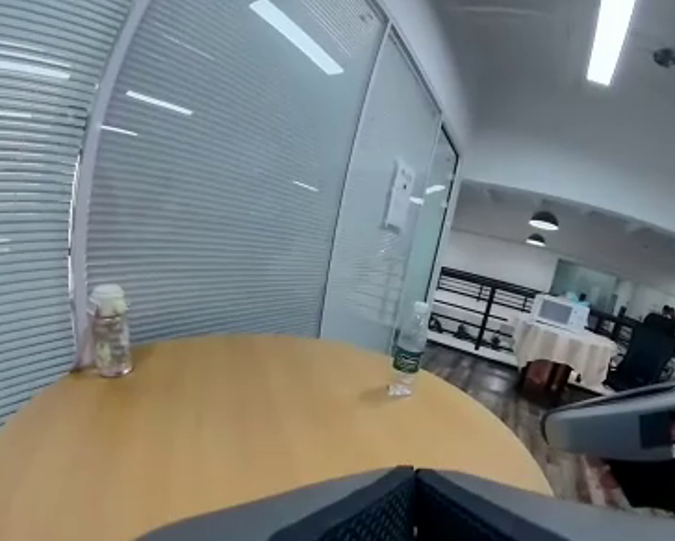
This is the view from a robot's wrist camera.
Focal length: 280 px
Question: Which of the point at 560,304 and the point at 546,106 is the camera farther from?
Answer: point at 546,106

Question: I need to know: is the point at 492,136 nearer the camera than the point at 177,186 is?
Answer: nope

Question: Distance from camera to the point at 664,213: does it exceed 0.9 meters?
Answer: yep

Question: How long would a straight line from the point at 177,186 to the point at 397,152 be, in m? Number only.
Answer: 1.43

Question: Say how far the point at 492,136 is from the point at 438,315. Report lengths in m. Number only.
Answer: 2.49

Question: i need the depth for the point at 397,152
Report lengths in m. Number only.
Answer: 1.85

